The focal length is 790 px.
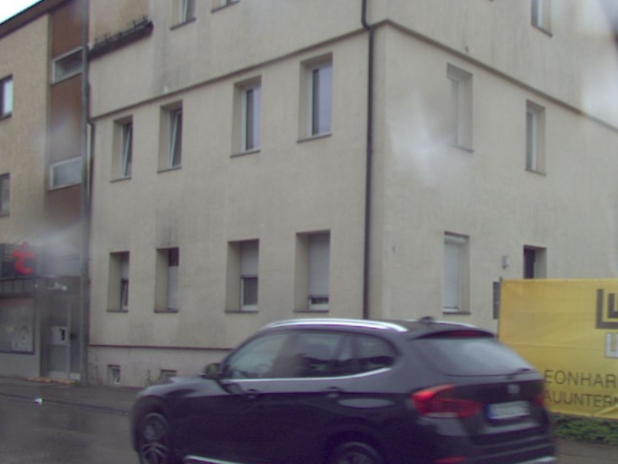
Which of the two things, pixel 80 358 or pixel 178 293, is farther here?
pixel 80 358

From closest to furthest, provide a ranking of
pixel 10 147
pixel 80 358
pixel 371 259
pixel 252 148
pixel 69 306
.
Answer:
1. pixel 371 259
2. pixel 252 148
3. pixel 80 358
4. pixel 69 306
5. pixel 10 147

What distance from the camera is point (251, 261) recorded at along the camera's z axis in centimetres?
1504

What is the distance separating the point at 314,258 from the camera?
45.3 ft

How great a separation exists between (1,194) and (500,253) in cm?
1506

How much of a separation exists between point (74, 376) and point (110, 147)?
18.1 feet

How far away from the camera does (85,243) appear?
1830 cm

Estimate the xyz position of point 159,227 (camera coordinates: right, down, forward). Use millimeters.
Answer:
(-3101, -70, 16771)

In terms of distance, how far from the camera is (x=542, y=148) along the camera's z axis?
53.8 feet

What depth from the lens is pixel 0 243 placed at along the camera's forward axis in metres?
22.6

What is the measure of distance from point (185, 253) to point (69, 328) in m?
5.41

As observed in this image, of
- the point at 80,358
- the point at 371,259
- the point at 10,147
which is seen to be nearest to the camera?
the point at 371,259

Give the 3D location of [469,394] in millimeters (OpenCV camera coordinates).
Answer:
(1050, 1025, 4990)

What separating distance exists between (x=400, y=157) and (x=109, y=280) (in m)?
8.37

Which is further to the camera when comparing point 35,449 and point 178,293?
point 35,449

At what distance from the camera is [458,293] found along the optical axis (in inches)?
553

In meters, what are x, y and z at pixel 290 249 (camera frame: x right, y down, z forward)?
(-0.29, 0.31, 13.78)

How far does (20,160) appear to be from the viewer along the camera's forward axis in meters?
22.1

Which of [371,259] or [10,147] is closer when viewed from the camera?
[371,259]

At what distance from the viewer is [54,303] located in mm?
20331

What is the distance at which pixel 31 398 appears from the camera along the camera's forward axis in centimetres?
1666

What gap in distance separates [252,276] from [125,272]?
447cm

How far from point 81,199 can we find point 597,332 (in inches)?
490
